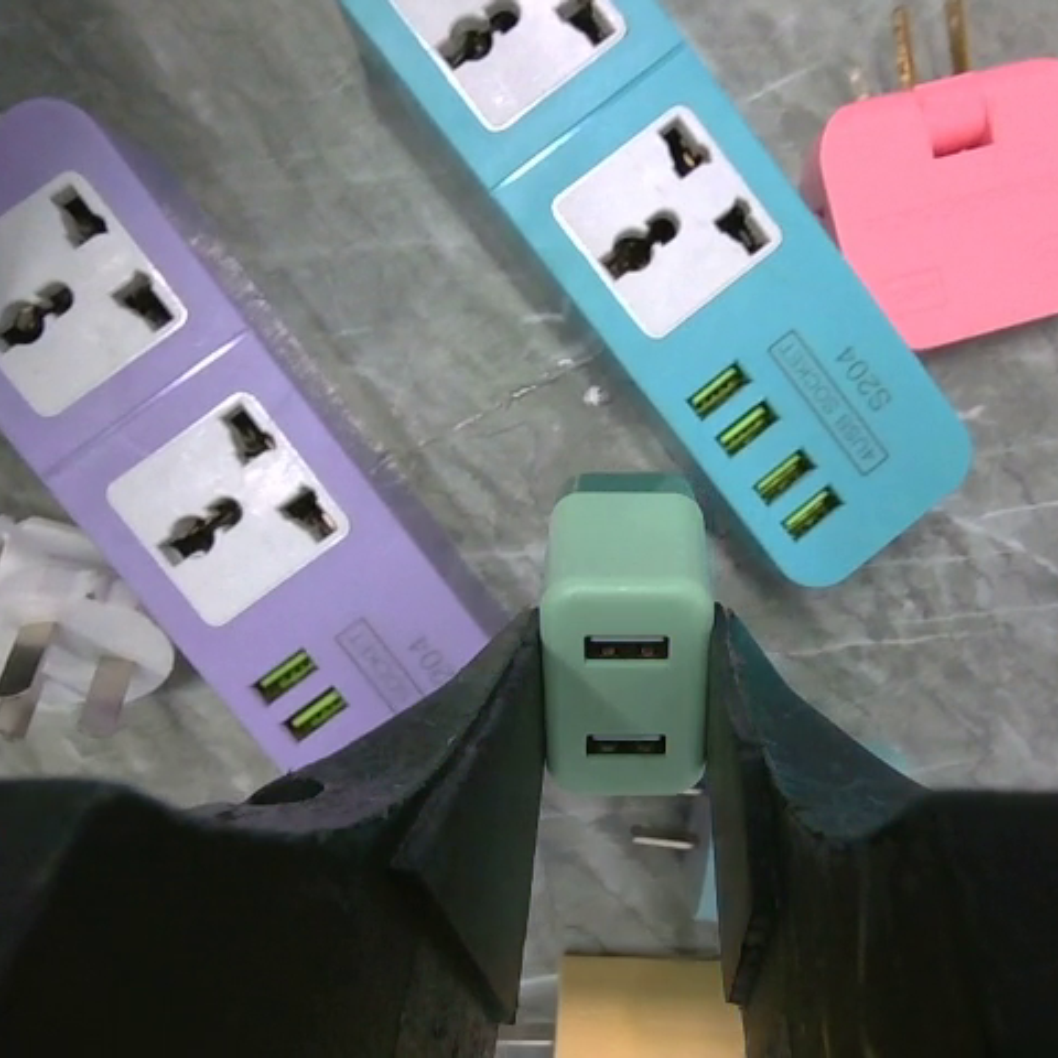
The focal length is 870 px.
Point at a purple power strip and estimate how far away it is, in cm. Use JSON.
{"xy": [380, 618], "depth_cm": 16.9}
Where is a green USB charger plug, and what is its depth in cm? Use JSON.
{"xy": [629, 600], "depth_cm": 12.8}
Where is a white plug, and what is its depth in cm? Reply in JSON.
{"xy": [60, 633], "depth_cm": 16.5}
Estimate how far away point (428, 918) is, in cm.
5.4
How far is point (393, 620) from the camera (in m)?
0.17
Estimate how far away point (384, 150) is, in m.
0.19
